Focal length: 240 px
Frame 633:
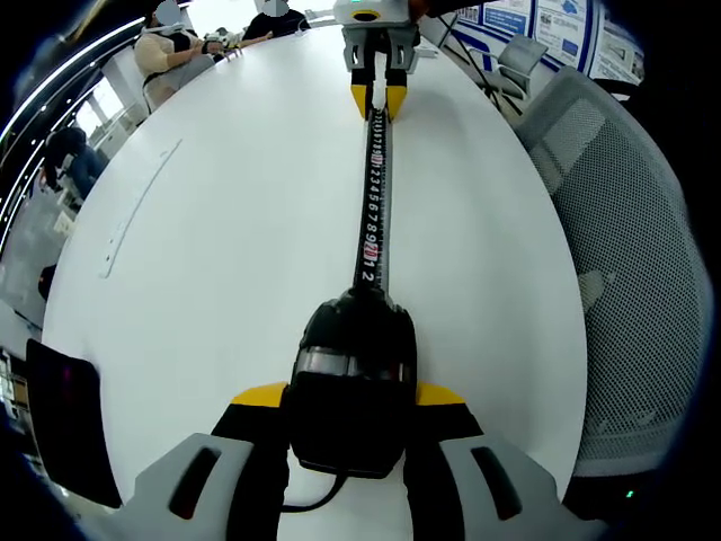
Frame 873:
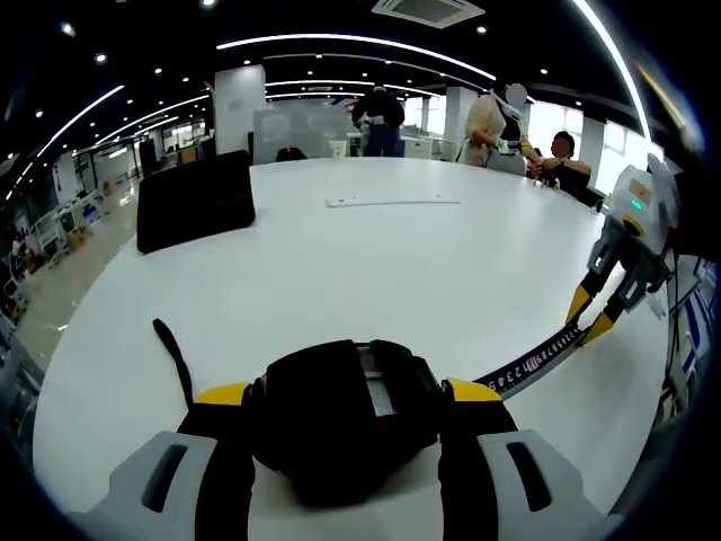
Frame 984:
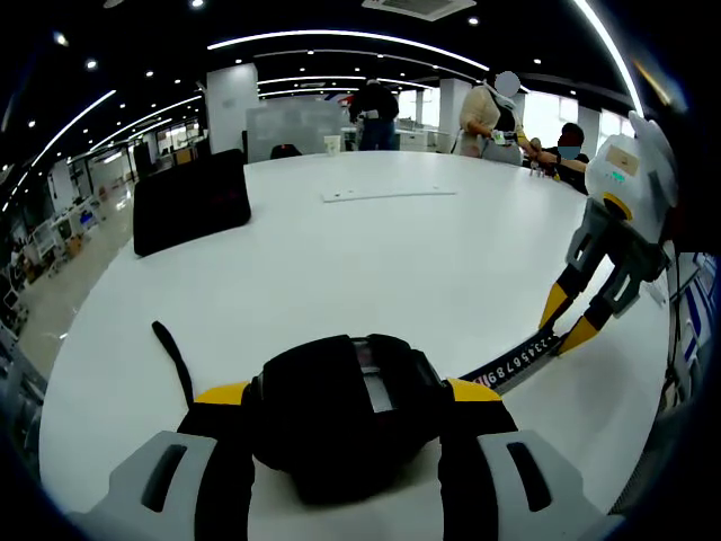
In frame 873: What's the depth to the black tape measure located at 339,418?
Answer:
6.6 centimetres.
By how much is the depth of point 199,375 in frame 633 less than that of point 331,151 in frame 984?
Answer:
67.3 centimetres.
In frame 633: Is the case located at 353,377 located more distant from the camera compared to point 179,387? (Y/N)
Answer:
N.
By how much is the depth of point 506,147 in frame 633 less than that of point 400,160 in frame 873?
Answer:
71.3 centimetres.
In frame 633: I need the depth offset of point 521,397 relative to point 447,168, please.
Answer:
-8.5 centimetres.
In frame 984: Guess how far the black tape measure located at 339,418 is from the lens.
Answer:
6.7 centimetres.
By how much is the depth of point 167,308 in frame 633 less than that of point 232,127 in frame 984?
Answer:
342.7 centimetres.
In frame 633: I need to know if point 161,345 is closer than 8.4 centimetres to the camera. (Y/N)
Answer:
N.
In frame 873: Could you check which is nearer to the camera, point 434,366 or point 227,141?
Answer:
Point 434,366.
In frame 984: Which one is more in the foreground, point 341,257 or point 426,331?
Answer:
Point 426,331.
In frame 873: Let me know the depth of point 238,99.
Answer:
334.1 centimetres.
